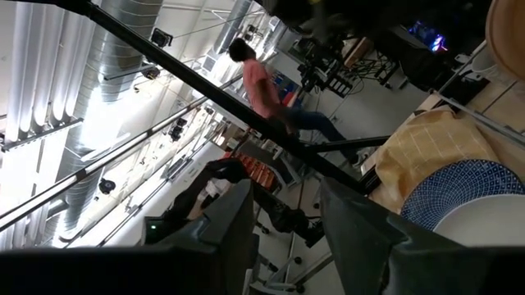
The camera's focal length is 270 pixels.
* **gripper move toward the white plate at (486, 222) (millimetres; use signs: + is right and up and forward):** [302, -173, 212]
